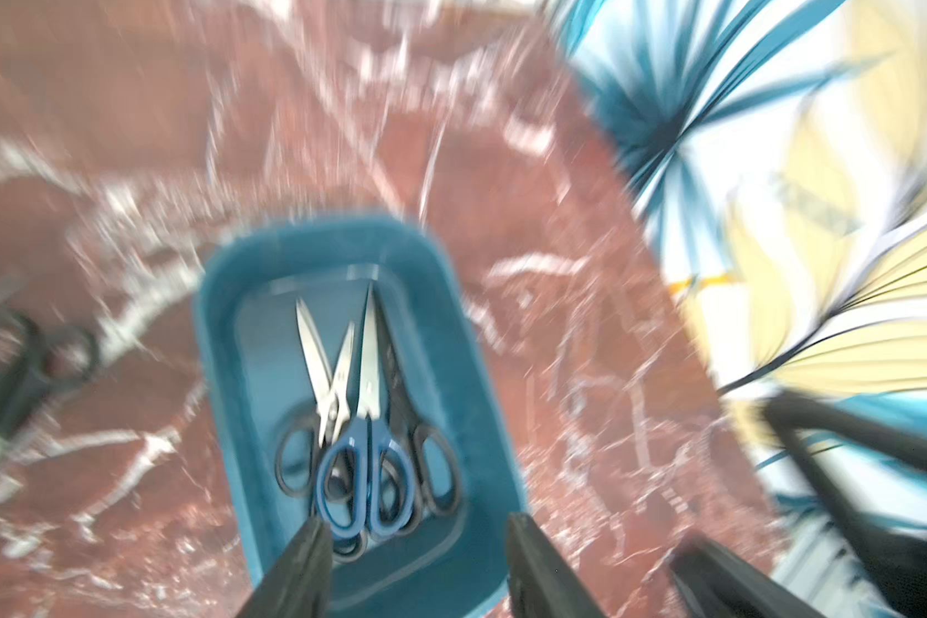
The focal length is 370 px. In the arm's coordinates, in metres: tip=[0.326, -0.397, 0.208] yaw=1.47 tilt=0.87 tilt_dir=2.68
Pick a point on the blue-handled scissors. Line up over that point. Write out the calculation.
Blue-handled scissors: at (371, 456)
Spot straight below the gripper: (317, 483)
Gap right in the image ≈ 0.034 m
Gap up in the image ≈ 0.015 m
Image right, in the arm's axes = (cos(yaw), sin(yaw)) = (cos(1.47), sin(1.47)) = (0.101, 0.995)
Image up, in the arm's axes = (-sin(yaw), cos(yaw)) = (-0.995, 0.101)
Move = gap right · image right + gap up · image up = 0.034 · (0.101, 0.995) + 0.015 · (-0.995, 0.101) = (-0.011, 0.035) m
New position = tip + move = (0.326, -0.397) + (-0.011, 0.035) = (0.315, -0.362) m
Distance to move = √((-0.011)² + 0.035²) = 0.037 m
Already lined up (within 0.02 m)? 0.037 ≥ 0.02, so no
